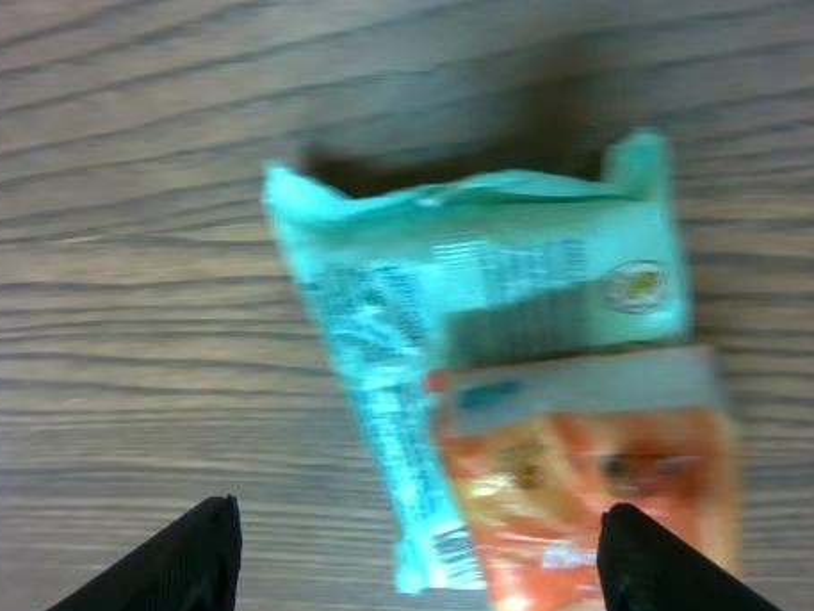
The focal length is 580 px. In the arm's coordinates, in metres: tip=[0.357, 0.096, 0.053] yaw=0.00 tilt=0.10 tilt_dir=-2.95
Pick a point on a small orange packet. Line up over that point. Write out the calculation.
Small orange packet: at (574, 435)
Where the gripper would land: (431, 468)
Error right in the picture ≈ 0.025 m
Error up in the picture ≈ 0.010 m
Picture right, in the arm's axes = (cos(yaw), sin(yaw)) = (cos(0.00), sin(0.00)) = (1.000, 0.000)
Picture up, in the arm's axes = (-sin(yaw), cos(yaw)) = (0.000, 1.000)
Move = error right × picture right + error up × picture up = 0.025 × (1.000, 0.000) + 0.010 × (0.000, 1.000) = (0.025, 0.010) m
Target = tip + move = (0.357, 0.096) + (0.025, 0.010) = (0.382, 0.106) m
Length of the move = √(0.025² + 0.010²) = 0.027 m
Lined up already (within 0.02 m)? 0.027 ≥ 0.02, so no
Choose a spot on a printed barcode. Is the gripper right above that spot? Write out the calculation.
Printed barcode: at (451, 542)
Where the gripper would land: (431, 468)
Error right in the picture ≈ 0.003 m
Error up in the picture ≈ -0.044 m
Picture right, in the arm's axes = (cos(yaw), sin(yaw)) = (cos(0.00), sin(0.00)) = (1.000, 0.000)
Picture up, in the arm's axes = (-sin(yaw), cos(yaw)) = (0.000, 1.000)
Move = error right × picture right + error up × picture up = 0.003 × (1.000, 0.000) + (-0.044) × (0.000, 1.000) = (0.003, -0.044) m
Target = tip + move = (0.357, 0.096) + (0.003, -0.044) = (0.360, 0.052) m
Length of the move = √(0.003² + (-0.044)²) = 0.044 m
Lined up (within 0.02 m)? 0.044 ≥ 0.02, so no
